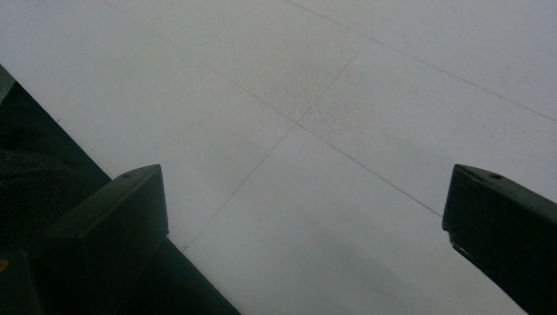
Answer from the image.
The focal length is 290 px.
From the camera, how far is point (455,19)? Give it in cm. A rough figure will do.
about 21cm
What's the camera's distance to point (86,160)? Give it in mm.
about 209mm
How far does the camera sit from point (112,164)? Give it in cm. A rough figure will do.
about 20cm
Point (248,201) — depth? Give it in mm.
about 177mm
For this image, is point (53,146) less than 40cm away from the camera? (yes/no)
yes
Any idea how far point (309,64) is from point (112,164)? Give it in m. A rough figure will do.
about 0.16m
